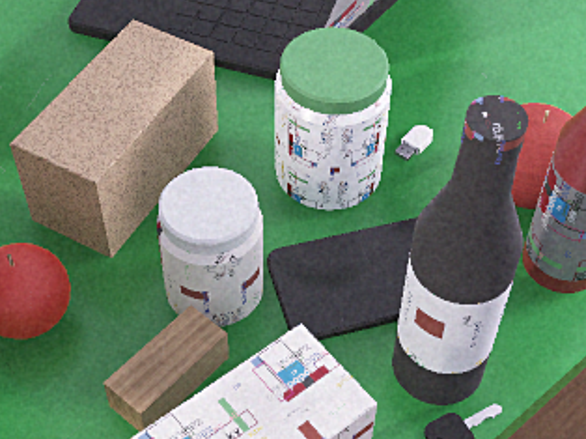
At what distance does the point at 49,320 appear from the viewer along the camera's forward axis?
66.2 cm

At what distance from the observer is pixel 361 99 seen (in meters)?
0.671

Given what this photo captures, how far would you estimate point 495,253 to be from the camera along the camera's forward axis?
0.544 m

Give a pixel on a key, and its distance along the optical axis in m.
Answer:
(456, 432), 0.644 m

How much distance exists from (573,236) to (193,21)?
14.57 inches

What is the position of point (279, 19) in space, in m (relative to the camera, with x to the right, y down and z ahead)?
(-0.011, -0.164, 0.863)

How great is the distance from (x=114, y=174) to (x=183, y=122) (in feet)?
0.270

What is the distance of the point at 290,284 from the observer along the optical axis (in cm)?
70.5

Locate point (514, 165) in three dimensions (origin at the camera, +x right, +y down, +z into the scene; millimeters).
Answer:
(109, -27, 509)

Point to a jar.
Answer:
(331, 118)

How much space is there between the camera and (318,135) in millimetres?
690

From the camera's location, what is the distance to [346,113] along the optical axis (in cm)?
67.7

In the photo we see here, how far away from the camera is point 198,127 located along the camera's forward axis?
0.769 m

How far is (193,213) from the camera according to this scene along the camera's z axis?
63.1 cm
